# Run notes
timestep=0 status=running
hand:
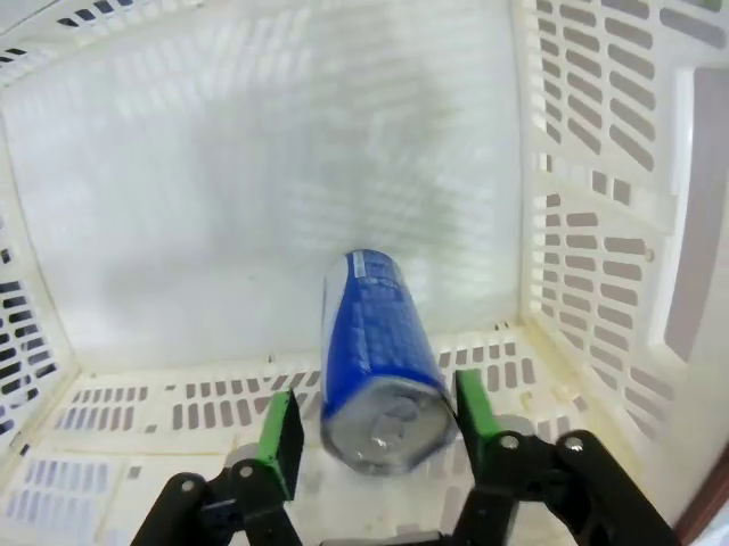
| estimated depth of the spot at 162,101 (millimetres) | 203 |
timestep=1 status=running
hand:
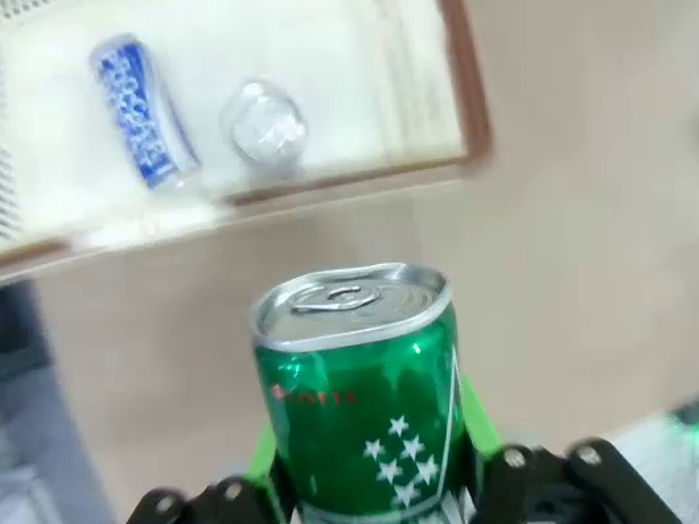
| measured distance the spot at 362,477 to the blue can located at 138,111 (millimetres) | 374 |
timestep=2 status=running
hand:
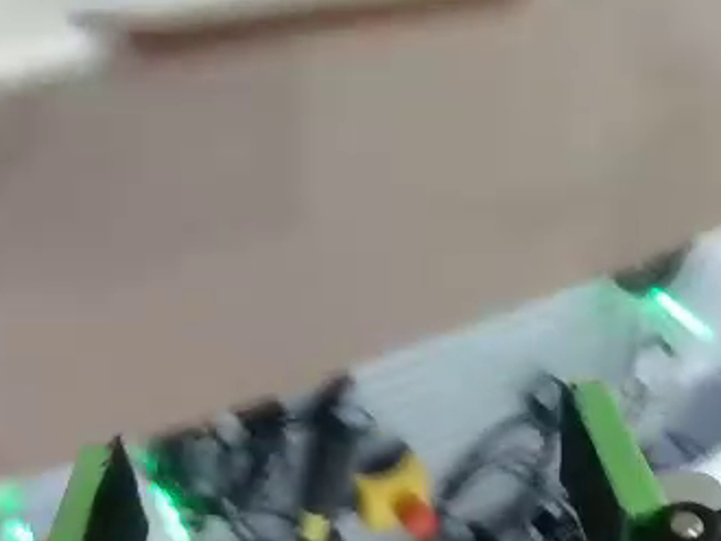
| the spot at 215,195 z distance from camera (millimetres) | 499 |
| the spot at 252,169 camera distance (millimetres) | 507 |
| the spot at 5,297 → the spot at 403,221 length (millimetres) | 306 |
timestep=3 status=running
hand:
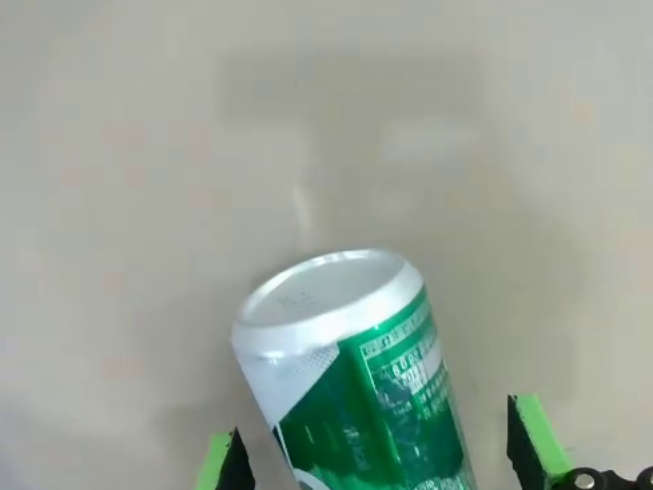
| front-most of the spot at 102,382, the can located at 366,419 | can located at 366,419 |
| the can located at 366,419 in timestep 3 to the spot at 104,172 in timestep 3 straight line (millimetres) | 99 |
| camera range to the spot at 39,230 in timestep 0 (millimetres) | 222 |
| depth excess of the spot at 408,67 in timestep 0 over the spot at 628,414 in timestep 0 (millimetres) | 43 |
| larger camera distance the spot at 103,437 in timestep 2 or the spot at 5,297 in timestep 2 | spot at 103,437 in timestep 2 |
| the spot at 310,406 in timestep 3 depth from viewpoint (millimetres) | 113 |
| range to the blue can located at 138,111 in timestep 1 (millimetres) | 374 |
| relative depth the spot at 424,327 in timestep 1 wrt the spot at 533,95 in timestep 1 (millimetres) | -397 |
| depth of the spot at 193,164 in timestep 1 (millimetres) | 407 |
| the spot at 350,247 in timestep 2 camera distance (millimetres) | 595 |
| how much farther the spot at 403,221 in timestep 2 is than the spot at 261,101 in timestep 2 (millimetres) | 127 |
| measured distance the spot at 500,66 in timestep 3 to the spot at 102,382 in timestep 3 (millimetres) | 161 |
